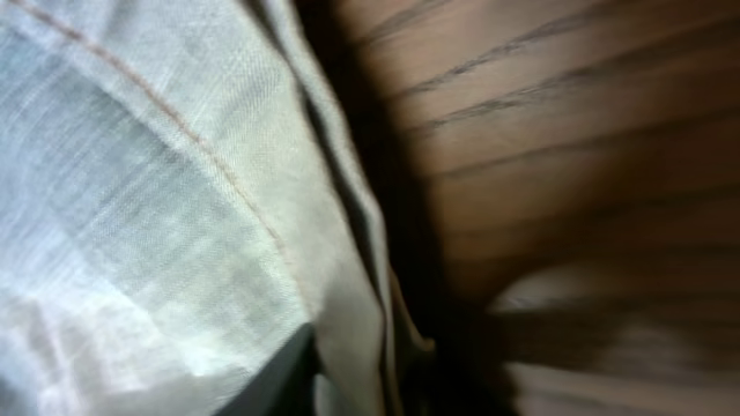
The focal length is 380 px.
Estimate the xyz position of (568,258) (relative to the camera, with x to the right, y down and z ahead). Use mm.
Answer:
(38, 10, 71)

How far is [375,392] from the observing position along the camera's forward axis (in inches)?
3.30

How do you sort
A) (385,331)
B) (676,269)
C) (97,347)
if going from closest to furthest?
1. (676,269)
2. (385,331)
3. (97,347)

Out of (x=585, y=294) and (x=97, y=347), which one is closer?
(x=585, y=294)

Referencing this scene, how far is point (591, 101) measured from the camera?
0.059m

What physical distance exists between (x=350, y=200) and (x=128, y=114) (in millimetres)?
63

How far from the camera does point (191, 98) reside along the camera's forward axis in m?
0.086

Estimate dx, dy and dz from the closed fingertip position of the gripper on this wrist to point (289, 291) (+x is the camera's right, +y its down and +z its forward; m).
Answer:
(-0.019, -0.013, 0.000)

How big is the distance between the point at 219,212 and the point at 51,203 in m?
0.071

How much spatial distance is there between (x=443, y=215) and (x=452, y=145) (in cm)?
1.6

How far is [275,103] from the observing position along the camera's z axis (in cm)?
7.9

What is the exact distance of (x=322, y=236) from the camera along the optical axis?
0.085m

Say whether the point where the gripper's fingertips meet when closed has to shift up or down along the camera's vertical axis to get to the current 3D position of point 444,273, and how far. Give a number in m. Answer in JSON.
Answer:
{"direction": "up", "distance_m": 0.020}

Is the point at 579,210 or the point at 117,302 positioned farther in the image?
the point at 117,302

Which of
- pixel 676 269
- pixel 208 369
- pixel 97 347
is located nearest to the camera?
pixel 676 269

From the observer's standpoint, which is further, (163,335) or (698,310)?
(163,335)

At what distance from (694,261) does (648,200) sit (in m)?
0.013

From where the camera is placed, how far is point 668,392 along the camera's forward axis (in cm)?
7.3

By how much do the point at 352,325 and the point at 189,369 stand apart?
75 millimetres

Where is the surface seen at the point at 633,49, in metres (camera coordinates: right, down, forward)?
(0.039, -0.023, 0.054)

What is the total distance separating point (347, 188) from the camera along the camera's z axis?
80 millimetres

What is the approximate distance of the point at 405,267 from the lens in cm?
9.0

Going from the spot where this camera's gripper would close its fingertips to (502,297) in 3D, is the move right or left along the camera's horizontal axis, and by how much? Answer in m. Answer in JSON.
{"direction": "right", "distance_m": 0.030}

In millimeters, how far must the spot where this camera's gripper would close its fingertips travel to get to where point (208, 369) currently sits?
60

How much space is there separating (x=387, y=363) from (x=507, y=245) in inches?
1.46

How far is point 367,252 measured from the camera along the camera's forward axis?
0.082m

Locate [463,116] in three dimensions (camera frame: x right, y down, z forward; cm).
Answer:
(1.8, -1.7, 6.9)
